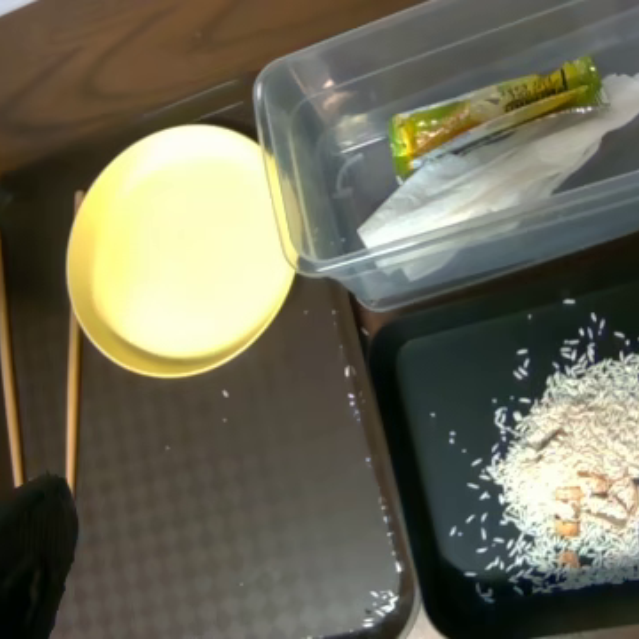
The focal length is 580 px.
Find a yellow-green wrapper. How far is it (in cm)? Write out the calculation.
Position in the image: (425, 126)
Opposite edges: (392, 149), (596, 71)
Size in the image = sqrt((596 - 392)^2 + (149 - 71)^2) = 218 px
True size ≈ 13.2 cm
Distance = focal length * true size / size in the image = 580 * 13.2 / 218 = 35.1 cm
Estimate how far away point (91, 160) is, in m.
0.47
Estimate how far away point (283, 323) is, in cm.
40.3
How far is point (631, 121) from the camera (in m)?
0.36
